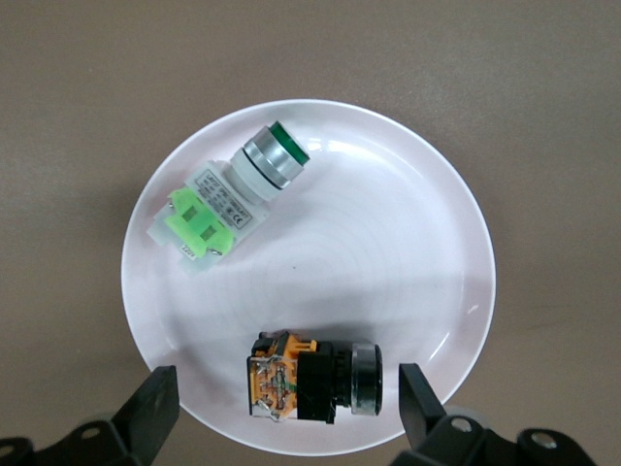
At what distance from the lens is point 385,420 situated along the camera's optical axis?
0.674ft

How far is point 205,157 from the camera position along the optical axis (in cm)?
18.0

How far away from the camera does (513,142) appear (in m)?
0.184

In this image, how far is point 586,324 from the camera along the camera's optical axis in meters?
0.201

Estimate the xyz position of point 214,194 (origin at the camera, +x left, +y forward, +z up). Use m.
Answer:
(0.043, 0.166, 0.018)

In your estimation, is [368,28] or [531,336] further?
[531,336]

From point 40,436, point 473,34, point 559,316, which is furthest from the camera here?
point 40,436

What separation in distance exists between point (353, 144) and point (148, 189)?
0.100 meters

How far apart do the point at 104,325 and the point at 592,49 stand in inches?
11.36

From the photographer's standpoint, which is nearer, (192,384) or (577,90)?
(577,90)

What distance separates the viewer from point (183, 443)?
22.7 cm

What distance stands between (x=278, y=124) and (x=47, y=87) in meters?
0.124

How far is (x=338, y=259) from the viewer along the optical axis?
0.199m

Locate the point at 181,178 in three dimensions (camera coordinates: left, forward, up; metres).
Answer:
(0.063, 0.181, 0.027)

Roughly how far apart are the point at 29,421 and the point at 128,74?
0.215 meters

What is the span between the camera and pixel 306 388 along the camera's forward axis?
0.607ft

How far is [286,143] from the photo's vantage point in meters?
0.167
